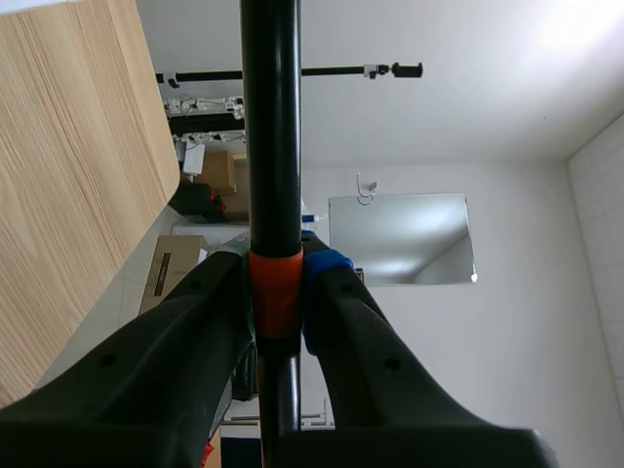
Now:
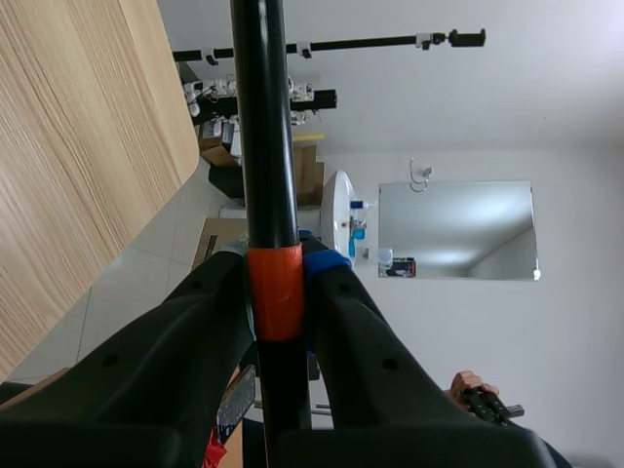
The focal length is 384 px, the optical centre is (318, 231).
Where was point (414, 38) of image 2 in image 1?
[362, 68]
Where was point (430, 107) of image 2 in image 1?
[374, 127]
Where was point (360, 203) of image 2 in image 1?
[311, 217]
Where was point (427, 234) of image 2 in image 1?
[375, 245]
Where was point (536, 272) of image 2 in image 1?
[474, 276]
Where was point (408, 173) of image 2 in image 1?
[355, 187]
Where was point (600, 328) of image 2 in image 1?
[529, 323]
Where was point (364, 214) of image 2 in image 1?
[315, 227]
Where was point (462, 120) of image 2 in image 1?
[403, 138]
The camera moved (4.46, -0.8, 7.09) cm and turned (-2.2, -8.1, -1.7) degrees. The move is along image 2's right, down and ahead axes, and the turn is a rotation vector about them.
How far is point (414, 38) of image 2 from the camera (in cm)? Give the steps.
Match in image 1: (362, 68)
Lens distortion: small
Corrected for the turn = (362, 68) rotated by (2.2, 8.1, 1.7) degrees = (425, 48)
Shift in x = 425 - 414 = 11 px
Pixels from centre = 425 - 318 = 107 px
Depth = (focal length * move right - pixels from centre * move ahead) / shift = (384 * 4.46 - 107 * 7.09) / 11 = (1712.64 - 758.63) / 11 = 954.01 / 11 = 86.7 cm
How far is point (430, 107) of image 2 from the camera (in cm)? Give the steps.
Match in image 1: (374, 127)
Lens distortion: small
Corrected for the turn = (374, 127) rotated by (2.2, 8.1, 1.7) degrees = (435, 110)
Shift in x = 435 - 430 = 5 px, too small to triangulate
Depth by eye ~ 204.3 cm
